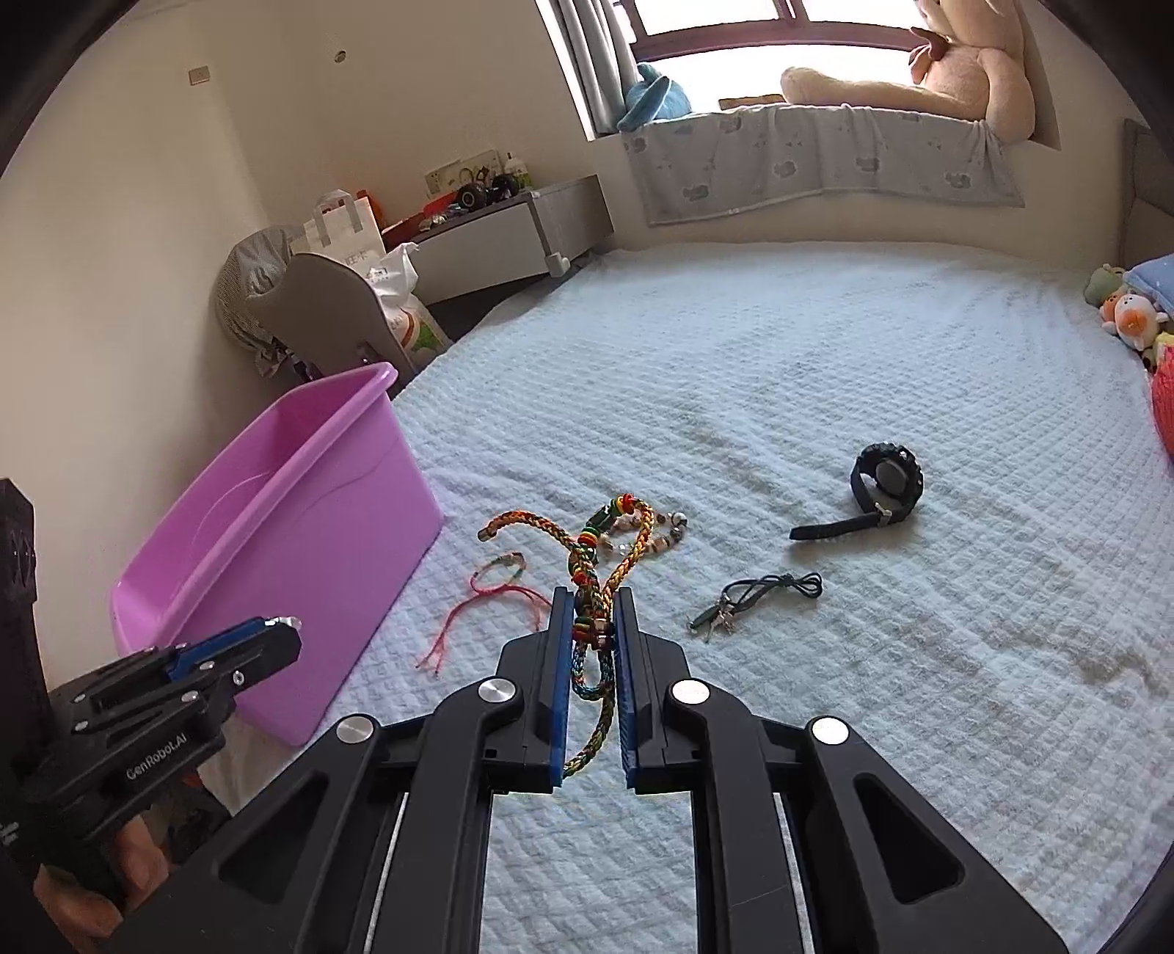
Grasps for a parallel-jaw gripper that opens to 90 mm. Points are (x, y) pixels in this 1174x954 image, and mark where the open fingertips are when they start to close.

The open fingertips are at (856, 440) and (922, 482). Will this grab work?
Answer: No

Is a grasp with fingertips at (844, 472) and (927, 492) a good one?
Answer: Yes

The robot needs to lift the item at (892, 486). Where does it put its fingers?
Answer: [[853, 463], [919, 514]]

